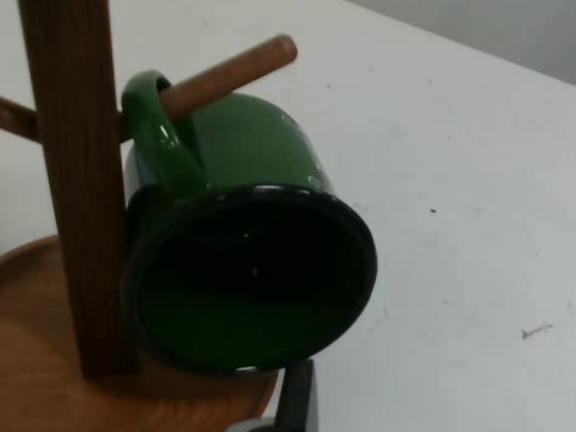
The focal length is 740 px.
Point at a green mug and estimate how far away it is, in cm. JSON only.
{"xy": [250, 270], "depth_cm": 33.8}
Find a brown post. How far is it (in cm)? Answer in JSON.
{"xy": [66, 32], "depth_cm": 20.6}
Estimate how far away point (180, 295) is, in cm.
31.4
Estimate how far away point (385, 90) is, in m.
0.538
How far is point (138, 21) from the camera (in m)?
0.539
